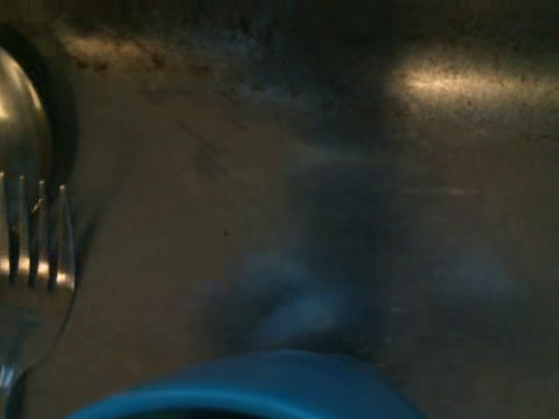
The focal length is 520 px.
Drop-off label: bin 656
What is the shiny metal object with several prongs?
A fork.
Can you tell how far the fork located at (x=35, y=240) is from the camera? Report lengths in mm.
196 mm.
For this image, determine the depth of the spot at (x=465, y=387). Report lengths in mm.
187 mm.
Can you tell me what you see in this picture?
I see a dim, worn metal surface with a fork and the rounded end of what looks like a spoon at the left, and the curved rim of something blue at the bottom.
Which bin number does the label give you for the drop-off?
The label says bin 656.
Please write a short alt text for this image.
Cutlery and a blue rounded object on a dull metal surface.
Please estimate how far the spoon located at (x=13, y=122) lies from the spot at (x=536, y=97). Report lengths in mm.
183 mm.
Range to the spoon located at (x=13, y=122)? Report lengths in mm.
188 mm.
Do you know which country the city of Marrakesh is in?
Marrakesh is in Morocco.
